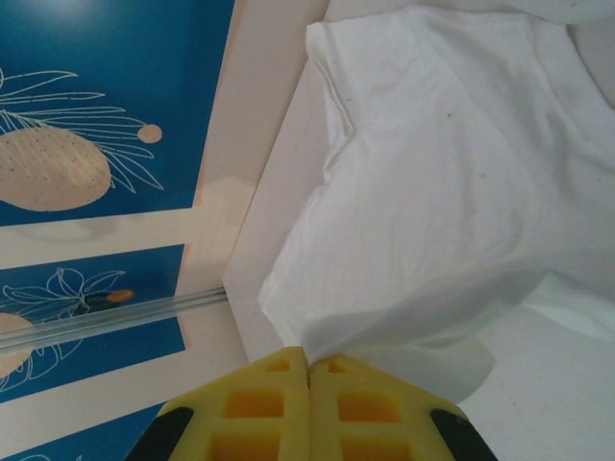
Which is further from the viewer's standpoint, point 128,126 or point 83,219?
point 83,219

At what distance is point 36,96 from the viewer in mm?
452

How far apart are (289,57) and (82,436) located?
855 millimetres

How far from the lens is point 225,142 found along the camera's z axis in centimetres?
63.5

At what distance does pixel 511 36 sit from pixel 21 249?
766mm

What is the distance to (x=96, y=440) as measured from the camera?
2.598ft

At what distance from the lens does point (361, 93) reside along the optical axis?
0.468 meters

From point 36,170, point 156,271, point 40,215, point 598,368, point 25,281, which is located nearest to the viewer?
point 598,368

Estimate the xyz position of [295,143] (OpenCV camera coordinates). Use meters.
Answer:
(-0.017, -0.142, 0.619)

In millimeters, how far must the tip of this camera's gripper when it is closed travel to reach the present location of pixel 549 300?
291

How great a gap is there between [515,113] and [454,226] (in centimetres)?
11.7

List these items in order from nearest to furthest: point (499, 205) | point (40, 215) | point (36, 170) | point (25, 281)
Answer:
1. point (499, 205)
2. point (36, 170)
3. point (40, 215)
4. point (25, 281)

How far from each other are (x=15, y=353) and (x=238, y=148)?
2.285ft

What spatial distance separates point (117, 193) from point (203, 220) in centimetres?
19.2

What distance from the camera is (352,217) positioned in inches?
20.37

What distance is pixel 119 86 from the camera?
48.3 centimetres

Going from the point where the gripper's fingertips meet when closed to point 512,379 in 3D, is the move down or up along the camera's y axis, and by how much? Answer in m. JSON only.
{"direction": "down", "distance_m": 0.103}

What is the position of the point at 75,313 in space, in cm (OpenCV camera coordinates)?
(-54.4, 19.6, 88.4)

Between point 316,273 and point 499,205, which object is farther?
point 316,273

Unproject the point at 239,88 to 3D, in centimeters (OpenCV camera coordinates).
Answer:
(-9.8, -21.1, 56.0)

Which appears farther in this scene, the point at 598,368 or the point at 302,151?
the point at 302,151

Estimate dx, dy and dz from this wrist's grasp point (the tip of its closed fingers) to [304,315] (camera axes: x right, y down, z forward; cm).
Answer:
(-0.4, 11.7, 57.7)

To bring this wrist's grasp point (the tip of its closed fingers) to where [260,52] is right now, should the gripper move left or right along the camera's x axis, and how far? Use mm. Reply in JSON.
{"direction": "left", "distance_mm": 64}

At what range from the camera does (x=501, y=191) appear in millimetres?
330

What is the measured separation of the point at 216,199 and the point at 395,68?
44.9 cm

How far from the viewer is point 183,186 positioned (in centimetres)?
68.2

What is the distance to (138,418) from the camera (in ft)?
2.760
